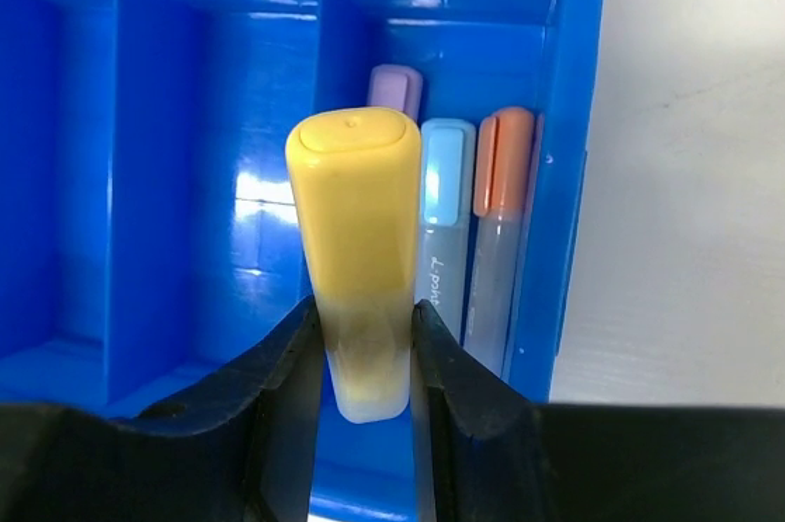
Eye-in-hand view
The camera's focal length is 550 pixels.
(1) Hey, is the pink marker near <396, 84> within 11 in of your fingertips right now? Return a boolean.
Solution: true
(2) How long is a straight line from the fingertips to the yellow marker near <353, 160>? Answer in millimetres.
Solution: roughly 59 mm
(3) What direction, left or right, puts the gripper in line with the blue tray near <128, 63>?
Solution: left
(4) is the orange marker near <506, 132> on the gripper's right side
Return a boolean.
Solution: true
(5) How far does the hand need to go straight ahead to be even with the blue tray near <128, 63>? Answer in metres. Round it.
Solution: roughly 0.11 m
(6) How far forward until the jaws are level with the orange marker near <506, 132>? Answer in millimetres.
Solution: roughly 93 mm
